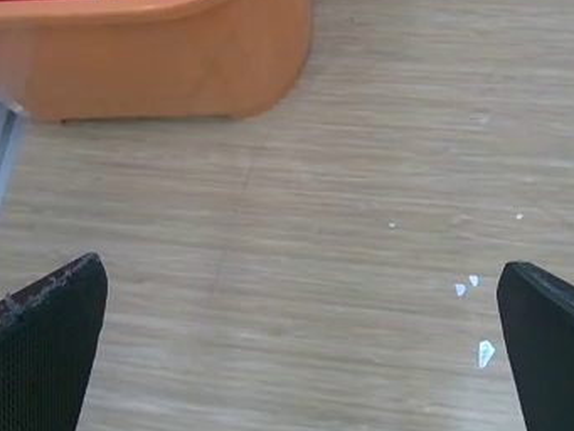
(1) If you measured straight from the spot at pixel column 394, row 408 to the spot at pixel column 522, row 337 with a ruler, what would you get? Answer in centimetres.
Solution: 27.4 cm
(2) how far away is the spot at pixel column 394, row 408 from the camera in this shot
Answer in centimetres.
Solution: 39.3 cm
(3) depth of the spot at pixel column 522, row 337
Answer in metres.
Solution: 0.135 m
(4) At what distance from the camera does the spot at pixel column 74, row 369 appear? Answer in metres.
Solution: 0.134 m
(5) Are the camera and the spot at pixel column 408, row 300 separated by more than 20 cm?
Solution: yes
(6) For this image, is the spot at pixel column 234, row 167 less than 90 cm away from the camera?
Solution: yes
